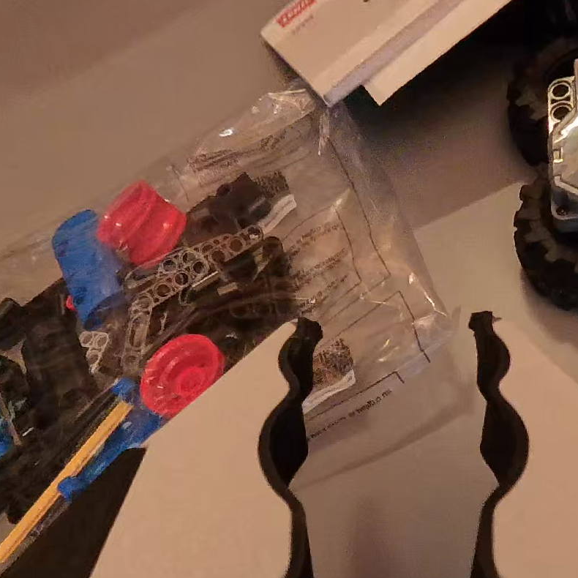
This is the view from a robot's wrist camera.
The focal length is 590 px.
**Give me the range from the camera to the point at (81, 23).
1: 0.185 metres
2: 0.627 metres
3: 0.417 metres
4: 0.278 metres**
3

**Nearer to camera: the point at (456, 175), or the point at (397, 310)?
1: the point at (397, 310)
2: the point at (456, 175)**
1

**distance from camera to the point at (421, 211)?
1: 0.230 metres
2: 0.133 metres**
1

**The point at (410, 22) — depth?
1: 0.333 metres
2: 0.229 metres**
2

**How far does the camera sit from the point at (536, 194)?
1: 0.181 metres
2: 0.118 metres**
1

**What's the camera's distance to the point at (41, 428)?
1: 0.063 metres
2: 0.244 metres
3: 0.482 metres
4: 0.123 metres**
2

**Kindly provide the distance between the point at (81, 23) and the point at (536, 194).
1: 0.541 metres
2: 0.332 metres
3: 0.204 metres**
2

**How far do you reckon the point at (41, 428) is from the point at (410, 22)?
1: 0.048 metres
2: 0.207 metres
3: 0.099 metres
4: 0.432 metres**
2

